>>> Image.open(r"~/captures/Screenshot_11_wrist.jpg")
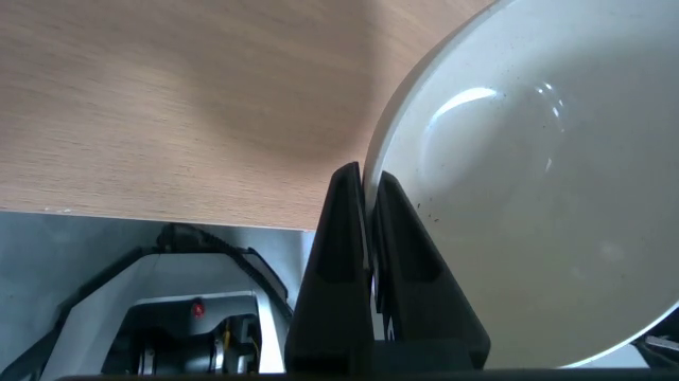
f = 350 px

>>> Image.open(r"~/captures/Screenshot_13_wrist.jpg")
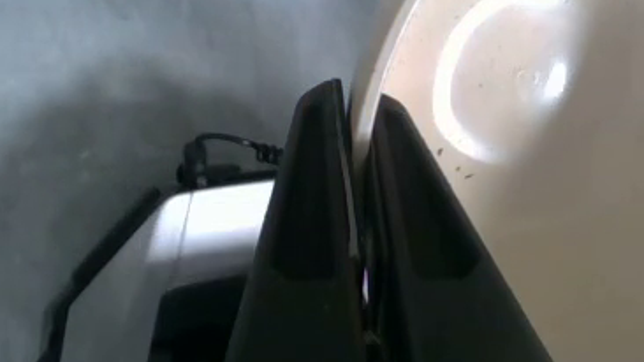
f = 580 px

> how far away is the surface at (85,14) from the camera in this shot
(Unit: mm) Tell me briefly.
690 mm from the camera.
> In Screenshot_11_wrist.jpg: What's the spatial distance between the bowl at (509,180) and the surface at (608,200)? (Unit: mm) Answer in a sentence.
My estimate is 43 mm.
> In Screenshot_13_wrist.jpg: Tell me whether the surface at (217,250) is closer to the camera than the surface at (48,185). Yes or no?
Yes
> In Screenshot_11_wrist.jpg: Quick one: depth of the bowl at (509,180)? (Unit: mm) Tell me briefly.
Around 164 mm.
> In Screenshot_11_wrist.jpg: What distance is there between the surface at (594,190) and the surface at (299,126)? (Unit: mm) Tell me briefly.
Close to 141 mm.
